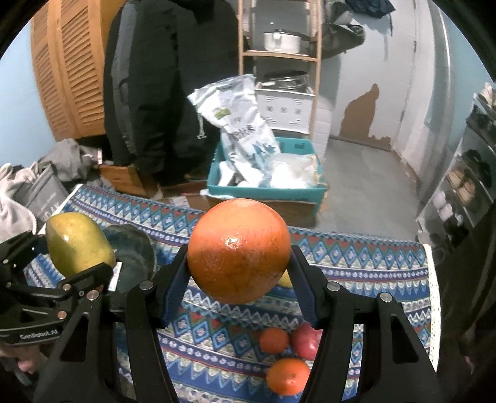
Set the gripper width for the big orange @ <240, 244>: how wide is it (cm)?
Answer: 5.2 cm
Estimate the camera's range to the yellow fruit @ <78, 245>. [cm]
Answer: 11.1 cm
